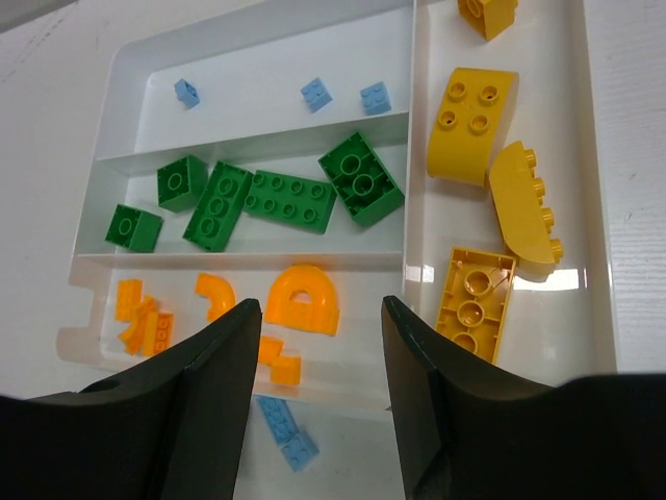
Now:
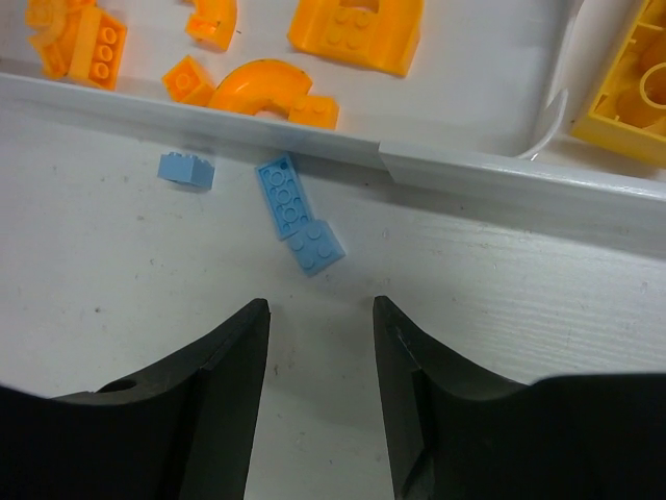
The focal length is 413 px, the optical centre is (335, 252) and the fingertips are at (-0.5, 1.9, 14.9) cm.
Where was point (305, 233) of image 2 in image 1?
[292, 444]
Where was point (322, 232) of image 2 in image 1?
[301, 443]
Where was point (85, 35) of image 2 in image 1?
[150, 328]
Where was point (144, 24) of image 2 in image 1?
[182, 311]
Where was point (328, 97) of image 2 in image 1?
[292, 357]
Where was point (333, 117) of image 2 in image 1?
[297, 370]
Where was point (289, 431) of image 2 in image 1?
out of view
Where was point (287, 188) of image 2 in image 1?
[278, 411]
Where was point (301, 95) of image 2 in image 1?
[276, 356]
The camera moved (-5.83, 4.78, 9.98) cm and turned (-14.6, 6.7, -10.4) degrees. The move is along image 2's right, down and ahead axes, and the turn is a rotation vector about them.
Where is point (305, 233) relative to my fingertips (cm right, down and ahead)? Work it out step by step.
Match in image 1: (292, 444)
Lens distortion: small
With the camera's turn undone = (292, 444) rotated by (14.6, -6.7, 10.4) degrees = (224, 316)
Parallax in y = 316 − 233 = 83 px
Pixels from centre = 316 − 252 = 64 px
Depth = (focal length × move down − pixels from centre × move ahead) ÷ parallax = (413 × 4.78 − 64 × 9.98) ÷ 83 = (1974.14 − 638.72) ÷ 83 = 1335.42 ÷ 83 = 16.1 cm
Right of the camera = (x − centre x) × depth ÷ focal length = (305 − 335) × 16.1 ÷ 413 = -1.2 cm
Down from the camera = (y − centre y) × depth ÷ focal length = (233 − 252) × 16.1 ÷ 413 = -0.7 cm
From the fingertips = (right, down, depth) − fingertips = (-1.2, -0.7, 16.1) − (-0.5, 1.9, 14.9) = (-0.7, -2.6, 1.2) cm
Between the fingers? no
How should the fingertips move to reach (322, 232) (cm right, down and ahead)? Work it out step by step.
Match in image 1: (301, 443)
Lens distortion: small
With the camera's turn undone = (301, 443) rotated by (14.6, -6.7, 10.4) degrees = (233, 317)
Parallax in x = 233 − 322 = -89 px
Pixels from centre = 233 − 335 = -102 px
Depth = (focal length × move right − pixels from centre × move ahead) ÷ parallax = (413 × (-5.83) − (-102) × 9.98) ÷ (-89) = (-2407.79 − (-1017.96)) ÷ (-89) = -1389.83 ÷ (-89) = 15.6 cm
Right of the camera = (x − centre x) × depth ÷ focal length = (322 − 335) × 15.6 ÷ 413 = -0.5 cm
Down from the camera = (y − centre y) × depth ÷ focal length = (232 − 252) × 15.6 ÷ 413 = -0.8 cm
From the fingertips = (right, down, depth) − fingertips = (-0.5, -0.8, 15.6) − (-0.5, 1.9, 14.9) = (0.0, -2.7, 0.7) cm
Between the fingers? no
